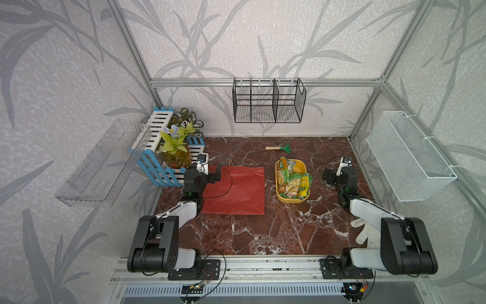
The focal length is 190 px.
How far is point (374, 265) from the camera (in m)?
0.535
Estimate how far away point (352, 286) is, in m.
0.758
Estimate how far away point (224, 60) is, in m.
0.902
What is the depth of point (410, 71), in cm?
81.9
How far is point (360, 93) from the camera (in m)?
1.041
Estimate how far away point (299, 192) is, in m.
0.886
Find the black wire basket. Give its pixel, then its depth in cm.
(255, 100), 106.3 cm
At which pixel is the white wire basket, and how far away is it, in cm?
(418, 173), 63.0 cm
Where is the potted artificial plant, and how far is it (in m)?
(176, 148), 0.850 m
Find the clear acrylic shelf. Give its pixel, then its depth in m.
(96, 182), 0.652 m
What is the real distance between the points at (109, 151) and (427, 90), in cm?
128.2
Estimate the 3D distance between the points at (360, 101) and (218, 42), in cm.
83.8
